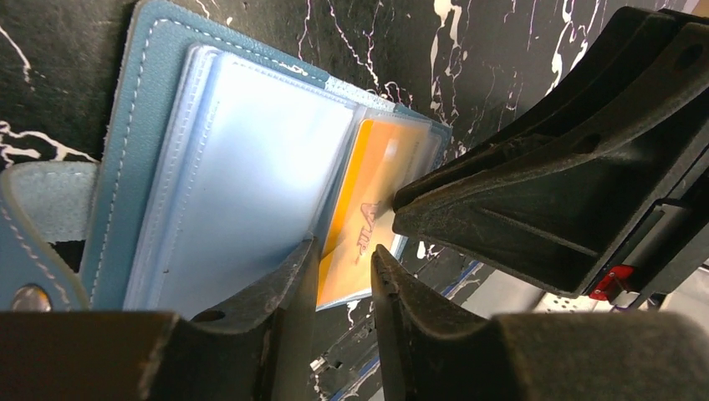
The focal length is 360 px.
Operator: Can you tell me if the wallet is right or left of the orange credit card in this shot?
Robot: left
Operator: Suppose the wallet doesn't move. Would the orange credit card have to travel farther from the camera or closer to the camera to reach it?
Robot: closer
